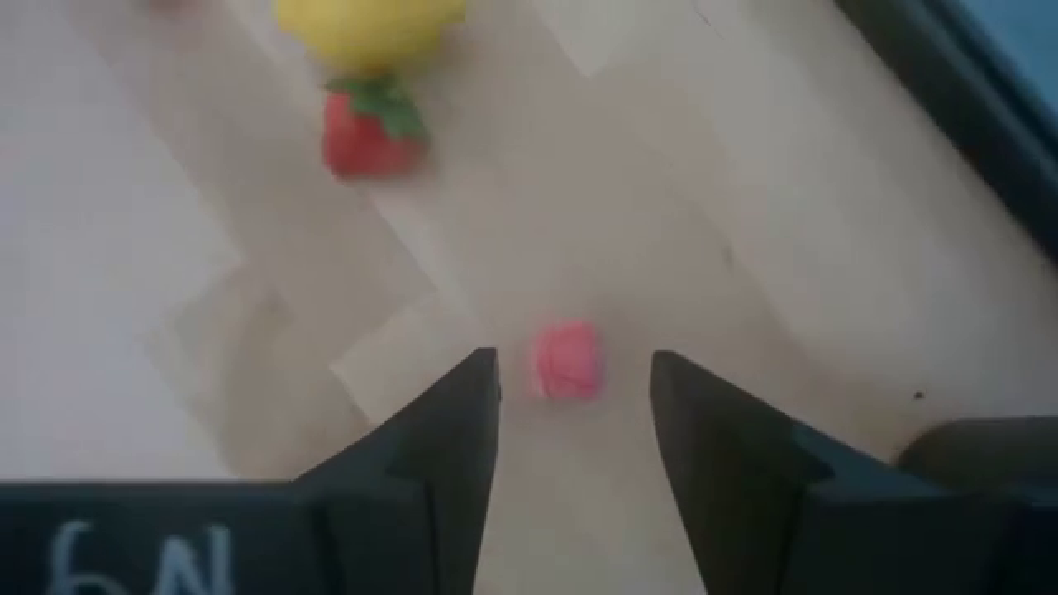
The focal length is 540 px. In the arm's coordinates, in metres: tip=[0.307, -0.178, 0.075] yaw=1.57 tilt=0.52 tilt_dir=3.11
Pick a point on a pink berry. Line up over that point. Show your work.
Pink berry: at (566, 359)
Where the gripper would land: (553, 386)
Gap right in the picture: about 0.005 m
Gap up in the picture: about 0.009 m
Picture right, in the arm's axes = (cos(yaw), sin(yaw)) = (cos(1.57), sin(1.57)) = (0.001, 1.000)
Picture up, in the arm's axes = (-sin(yaw), cos(yaw)) = (-1.000, 0.001)
Move = gap right * picture right + gap up * picture up = 0.005 * (0.001, 1.000) + 0.009 * (-1.000, 0.001) = (-0.009, 0.005) m
Goal = tip + move = (0.307, -0.178) + (-0.009, 0.005) = (0.298, -0.173) m
Length of the move = sqrt((-0.009)^2 + 0.005^2) = 0.010 m
Already lined up (within 0.02 m)? 0.010 < 0.02, so yes
